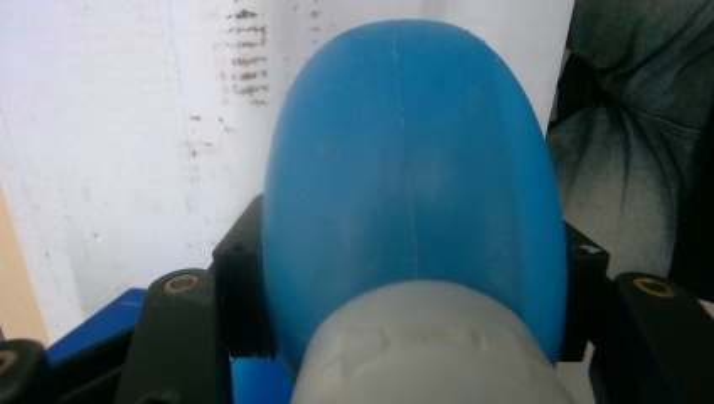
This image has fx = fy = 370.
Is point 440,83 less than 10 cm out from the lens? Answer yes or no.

yes

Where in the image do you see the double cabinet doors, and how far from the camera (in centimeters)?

not in this picture

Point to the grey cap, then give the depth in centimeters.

430,354, 5.1 cm

